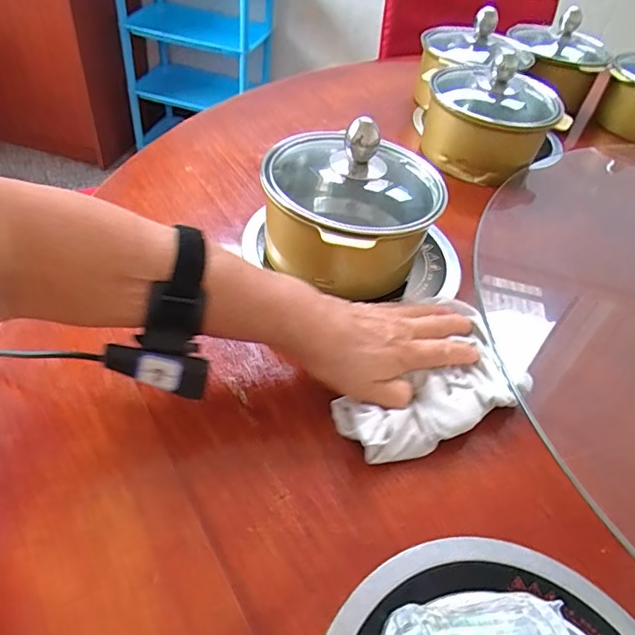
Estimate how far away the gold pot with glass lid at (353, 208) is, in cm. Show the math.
Edge pixels: (264, 203), (447, 203)
Real size ≈ 17.1 cm
Size in pixels = 447 - 264 = 183 px
Focal length ≈ 510 px
Depth = focal length · real size / size in pixels = 510 · 17.1 / 183 = 47.7 cm
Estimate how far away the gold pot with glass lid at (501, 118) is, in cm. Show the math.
Edge pixels: (423, 118), (562, 118)
Real size ≈ 18.1 cm
Size in pixels = 562 - 423 = 139 px
Depth = focal length · real size / size in pixels = 510 · 18.1 / 139 = 66.4 cm
